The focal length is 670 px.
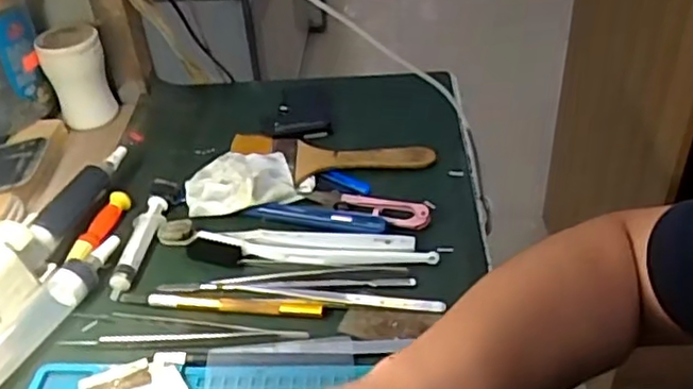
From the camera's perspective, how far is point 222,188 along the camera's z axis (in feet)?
1.68

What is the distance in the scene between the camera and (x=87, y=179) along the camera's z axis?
50.9cm

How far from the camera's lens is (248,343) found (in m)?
0.40

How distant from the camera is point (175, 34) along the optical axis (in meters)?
0.60

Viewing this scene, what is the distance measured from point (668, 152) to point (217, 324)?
0.67 meters

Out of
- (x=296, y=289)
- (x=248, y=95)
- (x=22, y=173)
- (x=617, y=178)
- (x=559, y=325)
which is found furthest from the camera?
(x=617, y=178)

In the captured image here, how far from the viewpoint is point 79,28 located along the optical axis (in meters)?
0.59

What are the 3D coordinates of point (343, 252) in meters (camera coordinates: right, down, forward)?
(-0.002, 0.040, 0.461)

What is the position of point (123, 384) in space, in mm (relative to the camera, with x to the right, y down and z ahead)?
(-129, 110, 390)

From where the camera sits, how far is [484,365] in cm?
30.1

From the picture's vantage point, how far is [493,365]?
304 mm

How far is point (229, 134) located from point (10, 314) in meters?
0.23

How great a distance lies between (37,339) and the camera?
1.394 ft

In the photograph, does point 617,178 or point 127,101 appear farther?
point 617,178

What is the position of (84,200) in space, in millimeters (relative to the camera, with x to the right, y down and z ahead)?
(-198, 4, 509)

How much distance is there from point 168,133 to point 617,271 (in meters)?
0.40

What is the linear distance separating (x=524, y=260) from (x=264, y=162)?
231 mm

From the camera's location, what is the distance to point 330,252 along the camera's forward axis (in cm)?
46.1

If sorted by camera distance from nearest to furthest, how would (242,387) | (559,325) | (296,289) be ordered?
(559,325) → (242,387) → (296,289)

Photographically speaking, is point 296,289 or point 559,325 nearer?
point 559,325

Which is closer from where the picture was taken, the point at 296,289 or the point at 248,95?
the point at 296,289
